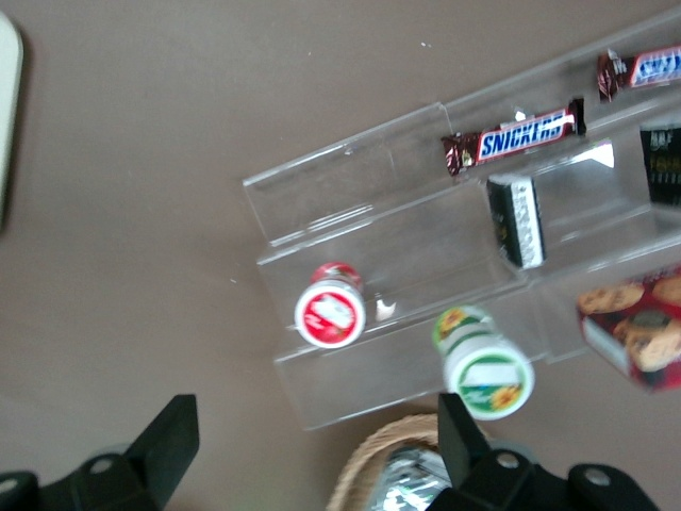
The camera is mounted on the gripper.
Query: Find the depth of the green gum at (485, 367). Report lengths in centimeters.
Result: Approx. 27.0 centimeters.
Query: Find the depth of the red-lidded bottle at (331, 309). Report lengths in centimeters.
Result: Approx. 33.0 centimeters.
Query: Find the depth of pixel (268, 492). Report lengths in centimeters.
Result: Approx. 57.8 centimeters.
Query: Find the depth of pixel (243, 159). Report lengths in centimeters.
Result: Approx. 47.4 centimeters.
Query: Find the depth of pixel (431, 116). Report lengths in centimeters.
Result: Approx. 45.4 centimeters.
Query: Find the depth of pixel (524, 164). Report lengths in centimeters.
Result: Approx. 44.1 centimeters.
